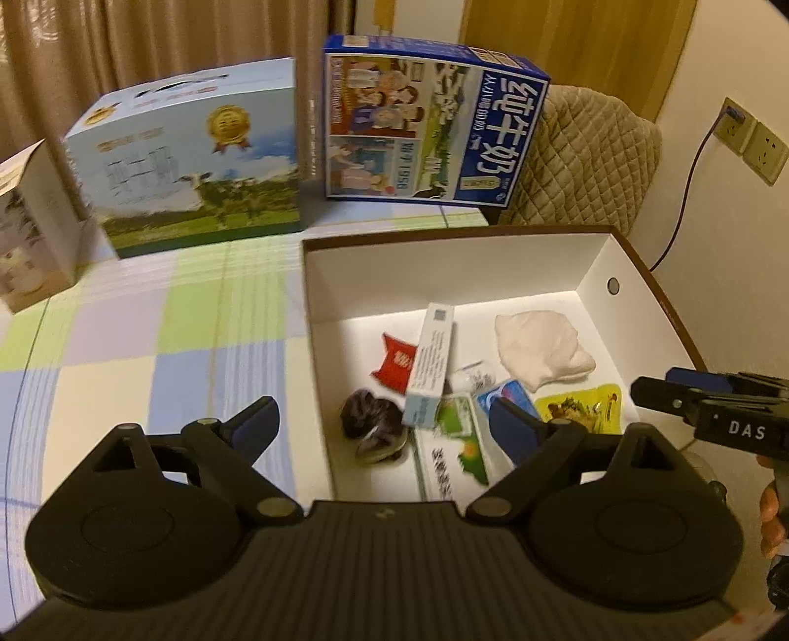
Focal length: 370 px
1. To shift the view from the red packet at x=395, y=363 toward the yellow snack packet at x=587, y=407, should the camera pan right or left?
Right
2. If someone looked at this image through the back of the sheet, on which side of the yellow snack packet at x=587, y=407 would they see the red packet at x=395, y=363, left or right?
Right
